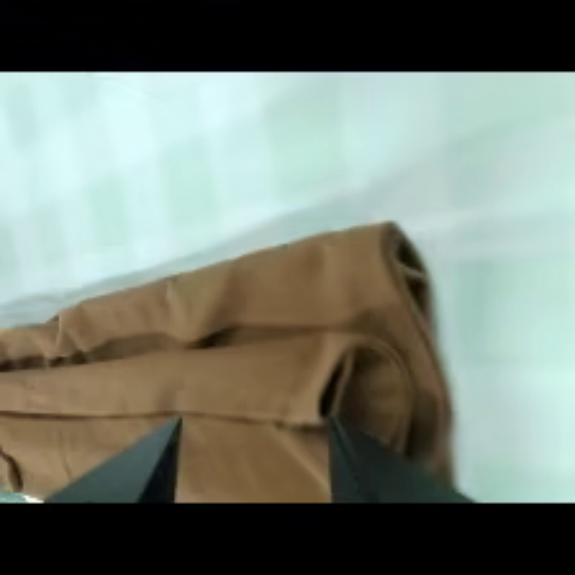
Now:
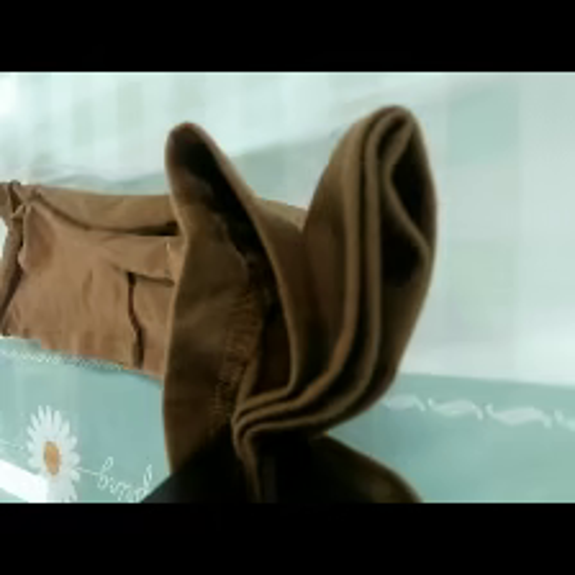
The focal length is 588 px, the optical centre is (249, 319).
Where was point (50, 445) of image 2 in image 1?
out of view
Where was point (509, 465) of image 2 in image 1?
out of view
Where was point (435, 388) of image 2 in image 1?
out of view
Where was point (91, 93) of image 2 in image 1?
out of view
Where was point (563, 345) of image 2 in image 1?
out of view
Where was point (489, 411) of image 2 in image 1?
out of view
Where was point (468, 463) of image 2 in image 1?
out of view
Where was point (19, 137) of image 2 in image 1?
out of view
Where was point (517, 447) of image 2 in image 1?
out of view
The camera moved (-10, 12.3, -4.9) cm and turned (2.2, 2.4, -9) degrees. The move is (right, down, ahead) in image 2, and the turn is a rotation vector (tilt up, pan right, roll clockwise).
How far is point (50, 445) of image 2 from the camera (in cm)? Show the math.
In image 1: out of view, so can't triangulate
Estimated depth ≈ 66.6 cm
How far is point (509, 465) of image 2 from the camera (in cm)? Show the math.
In image 1: out of view, so can't triangulate
Estimated depth ≈ 32.2 cm
